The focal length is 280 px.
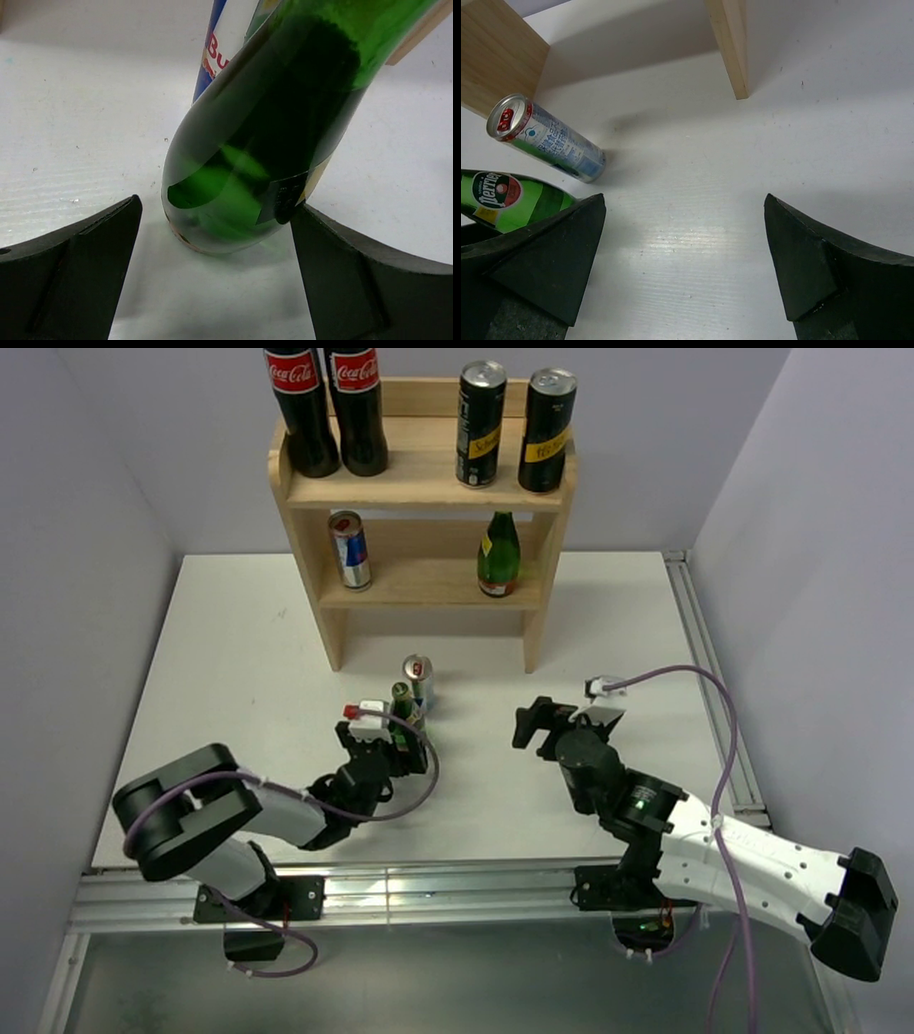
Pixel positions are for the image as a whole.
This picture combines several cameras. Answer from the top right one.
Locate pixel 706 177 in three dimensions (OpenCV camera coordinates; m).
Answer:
(0.016, 0.010, 0.322)

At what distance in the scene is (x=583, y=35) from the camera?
51.6 cm

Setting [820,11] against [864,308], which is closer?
[864,308]

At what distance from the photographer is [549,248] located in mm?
94

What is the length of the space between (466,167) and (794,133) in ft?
1.79

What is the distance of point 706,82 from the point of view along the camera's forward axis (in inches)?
14.72

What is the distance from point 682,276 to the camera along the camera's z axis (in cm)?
28.9

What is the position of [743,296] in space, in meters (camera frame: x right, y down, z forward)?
(0.047, 0.121, 0.263)

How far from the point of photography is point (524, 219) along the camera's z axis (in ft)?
0.92

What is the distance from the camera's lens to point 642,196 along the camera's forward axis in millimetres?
342

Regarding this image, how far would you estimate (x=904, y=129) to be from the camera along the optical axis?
0.883ft

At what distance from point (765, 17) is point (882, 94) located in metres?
0.19

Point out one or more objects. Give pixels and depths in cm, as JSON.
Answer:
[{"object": "slim can", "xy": [546, 138], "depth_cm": 29.2}]

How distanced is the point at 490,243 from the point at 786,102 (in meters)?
0.31

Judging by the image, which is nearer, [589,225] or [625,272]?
[589,225]

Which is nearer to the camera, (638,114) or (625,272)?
(625,272)

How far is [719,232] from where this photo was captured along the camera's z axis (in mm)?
294

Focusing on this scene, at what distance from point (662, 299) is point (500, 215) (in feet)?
0.59
